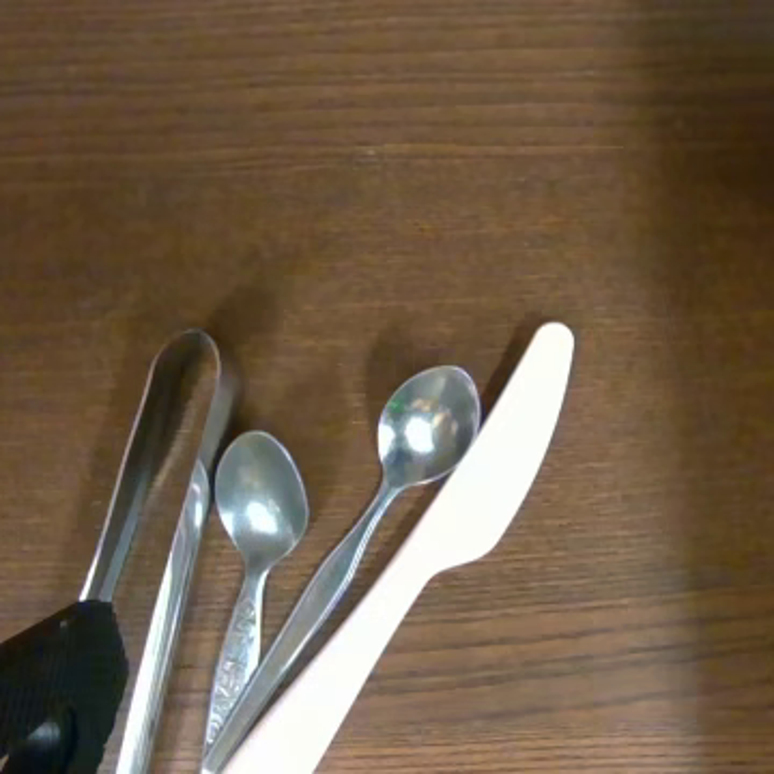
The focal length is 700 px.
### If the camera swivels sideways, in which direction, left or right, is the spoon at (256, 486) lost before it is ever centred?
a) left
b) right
b)

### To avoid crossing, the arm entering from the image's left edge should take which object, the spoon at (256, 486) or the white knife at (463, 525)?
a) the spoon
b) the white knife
a)

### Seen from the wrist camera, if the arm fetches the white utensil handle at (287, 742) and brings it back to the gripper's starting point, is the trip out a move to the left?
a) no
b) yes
b)

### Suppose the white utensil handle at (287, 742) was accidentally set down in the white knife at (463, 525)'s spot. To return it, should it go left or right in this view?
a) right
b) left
b)

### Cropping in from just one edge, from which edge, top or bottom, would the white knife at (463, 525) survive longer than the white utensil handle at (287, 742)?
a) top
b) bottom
b)

